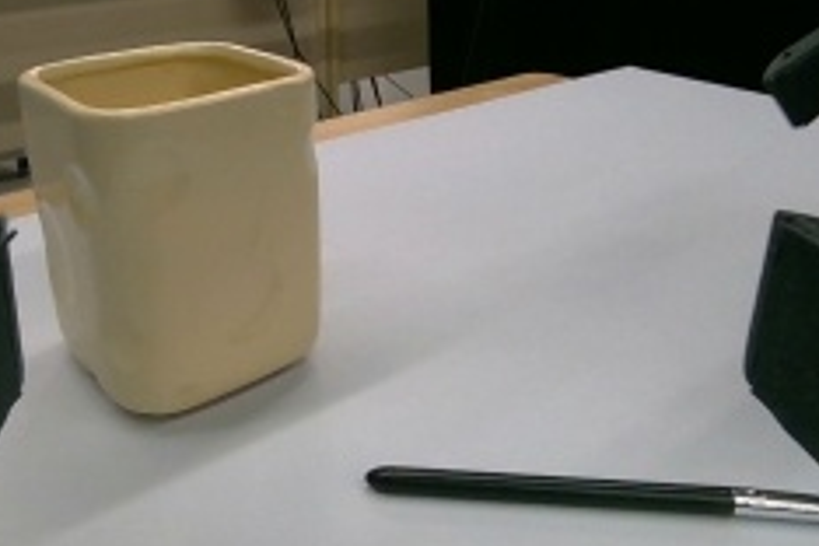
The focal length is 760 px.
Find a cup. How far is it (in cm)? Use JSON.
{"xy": [166, 127], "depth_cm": 21.7}
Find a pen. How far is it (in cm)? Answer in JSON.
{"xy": [715, 502], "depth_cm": 21.3}
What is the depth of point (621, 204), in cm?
41.3
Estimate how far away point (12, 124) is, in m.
1.476
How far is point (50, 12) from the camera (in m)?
1.433
